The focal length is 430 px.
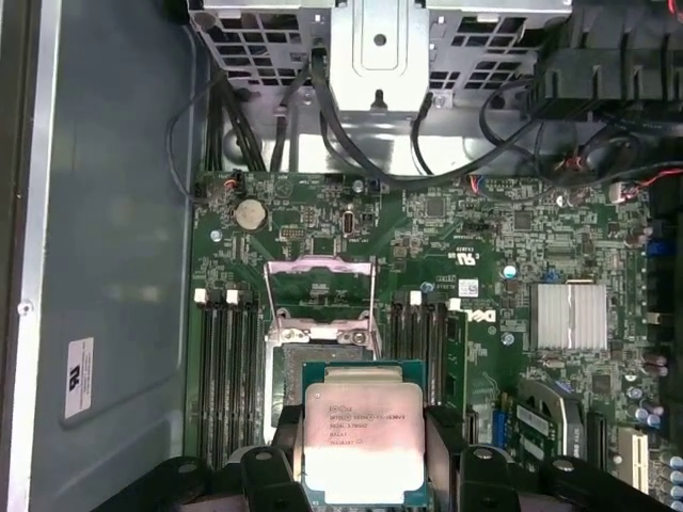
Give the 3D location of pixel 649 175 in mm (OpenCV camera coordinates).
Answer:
(206, -57, 277)

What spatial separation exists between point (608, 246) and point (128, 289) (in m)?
0.29

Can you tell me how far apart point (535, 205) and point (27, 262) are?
0.28 m

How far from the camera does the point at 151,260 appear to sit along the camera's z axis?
234 millimetres

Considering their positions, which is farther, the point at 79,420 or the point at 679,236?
the point at 679,236

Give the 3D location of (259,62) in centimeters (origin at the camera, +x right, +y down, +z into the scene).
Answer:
(-5.0, -12.5, 26.5)

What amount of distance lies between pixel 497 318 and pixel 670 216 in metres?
0.13

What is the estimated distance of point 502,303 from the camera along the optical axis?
10.93 inches

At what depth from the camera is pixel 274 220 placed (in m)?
0.28

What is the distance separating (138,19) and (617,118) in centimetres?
25.6

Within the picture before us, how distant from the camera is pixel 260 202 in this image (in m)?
0.28

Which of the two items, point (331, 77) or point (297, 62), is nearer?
point (331, 77)

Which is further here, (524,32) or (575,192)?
(575,192)

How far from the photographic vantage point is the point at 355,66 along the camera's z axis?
0.20 m

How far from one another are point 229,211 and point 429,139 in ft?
0.48

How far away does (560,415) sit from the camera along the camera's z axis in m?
0.21

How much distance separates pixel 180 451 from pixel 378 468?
0.595 ft

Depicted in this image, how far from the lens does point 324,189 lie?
28.5 cm

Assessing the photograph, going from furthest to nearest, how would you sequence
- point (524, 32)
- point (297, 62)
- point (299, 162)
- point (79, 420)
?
point (299, 162), point (297, 62), point (524, 32), point (79, 420)

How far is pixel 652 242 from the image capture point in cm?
27.7

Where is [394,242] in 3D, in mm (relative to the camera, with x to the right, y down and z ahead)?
(37, -12, 282)

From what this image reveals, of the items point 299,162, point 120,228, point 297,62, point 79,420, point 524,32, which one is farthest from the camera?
point 299,162

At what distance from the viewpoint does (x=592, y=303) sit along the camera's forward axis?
26.6 centimetres
